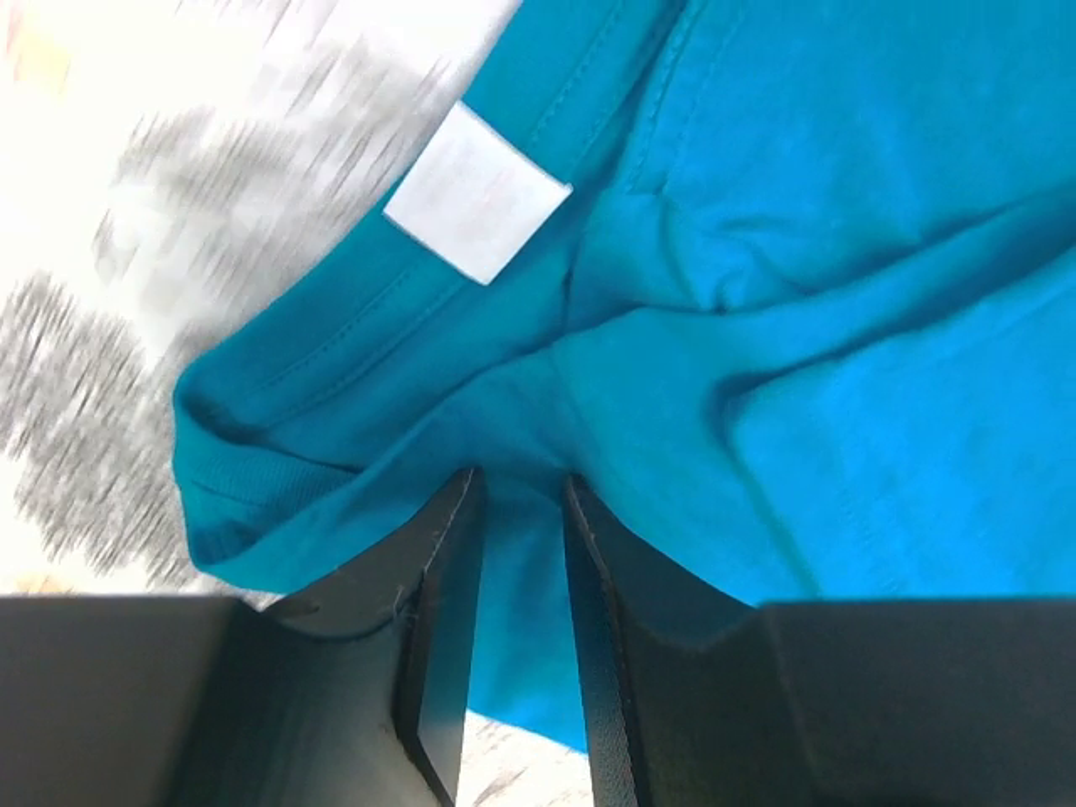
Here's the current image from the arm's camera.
Query: Toward the cloth seen at [785, 328]: must the white label shift left or right in the frame?
Result: right
Query: Looking at the frame, which way is the cloth seen at [785, 328] from the white label, up or down?
Result: down
Query: Considering the gripper fingers open to 2 inches, is the white label narrow enough to fit between them? Return a boolean.
Result: true
